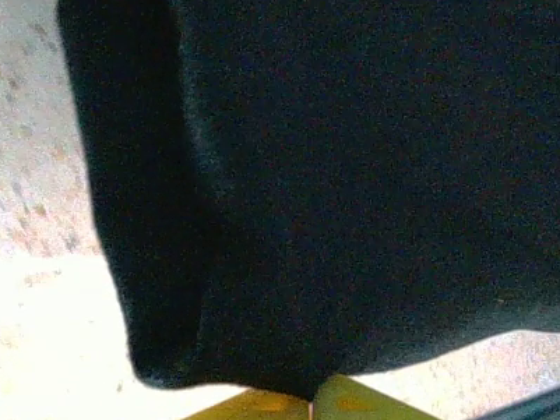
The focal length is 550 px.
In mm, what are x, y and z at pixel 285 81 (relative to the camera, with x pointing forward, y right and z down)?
(154, 2, -36)

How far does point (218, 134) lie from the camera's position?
0.143 m

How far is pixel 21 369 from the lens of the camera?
15.3 centimetres

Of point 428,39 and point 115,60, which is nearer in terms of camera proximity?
point 115,60

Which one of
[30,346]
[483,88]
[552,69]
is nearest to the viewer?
[30,346]

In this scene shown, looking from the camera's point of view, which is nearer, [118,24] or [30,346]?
[118,24]

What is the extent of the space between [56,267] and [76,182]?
0.96 inches

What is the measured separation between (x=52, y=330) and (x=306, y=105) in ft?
0.316

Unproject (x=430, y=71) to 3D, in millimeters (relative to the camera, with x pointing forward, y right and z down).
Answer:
(185, 52, -48)

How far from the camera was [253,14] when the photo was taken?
0.146 metres

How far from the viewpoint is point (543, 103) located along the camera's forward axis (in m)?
0.219

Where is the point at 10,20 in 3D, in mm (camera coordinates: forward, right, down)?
(124, -61, -43)

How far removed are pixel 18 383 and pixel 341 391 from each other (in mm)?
111

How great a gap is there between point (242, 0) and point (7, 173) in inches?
2.90

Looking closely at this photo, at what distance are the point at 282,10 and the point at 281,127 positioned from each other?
33 mm

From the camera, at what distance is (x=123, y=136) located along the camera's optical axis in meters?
0.134

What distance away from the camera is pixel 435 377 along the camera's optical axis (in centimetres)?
30.1

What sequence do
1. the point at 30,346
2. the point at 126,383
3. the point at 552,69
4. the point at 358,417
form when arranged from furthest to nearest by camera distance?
1. the point at 552,69
2. the point at 126,383
3. the point at 30,346
4. the point at 358,417

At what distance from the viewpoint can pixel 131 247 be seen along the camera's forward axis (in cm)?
13.5

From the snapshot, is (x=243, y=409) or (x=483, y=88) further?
(x=483, y=88)

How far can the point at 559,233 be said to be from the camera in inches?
8.54

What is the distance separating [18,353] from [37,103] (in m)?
0.069

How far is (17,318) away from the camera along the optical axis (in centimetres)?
14.8
